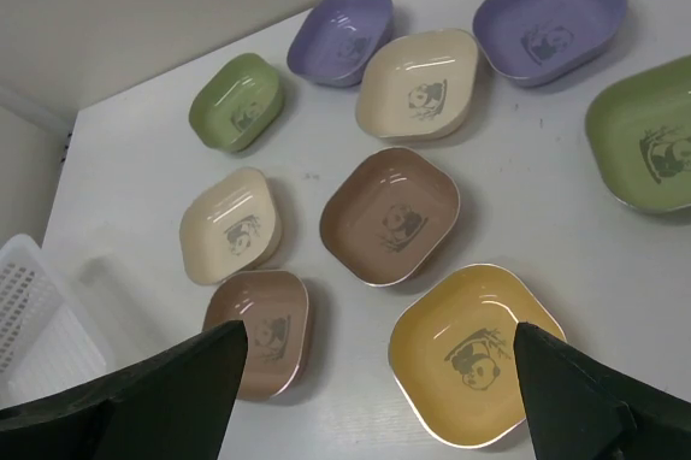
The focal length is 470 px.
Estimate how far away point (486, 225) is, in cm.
48.5
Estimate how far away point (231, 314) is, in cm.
57.1
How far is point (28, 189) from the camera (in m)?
0.863
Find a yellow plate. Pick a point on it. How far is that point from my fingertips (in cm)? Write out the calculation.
Where the fingertips would meet: at (377, 335), depth ≈ 14.9 cm
Yellow plate: at (450, 351), depth ≈ 45.4 cm
Forward = object depth - fingertip depth = 45.4 - 14.9 = 30.5 cm
Right of the fingertips ≈ 5.8 cm
Down from the fingertips ≈ 5.4 cm
Total distance = sqrt(forward^2 + right^2 + down^2) = sqrt(30.5^2 + 5.8^2 + 5.4^2) = 31.5 cm
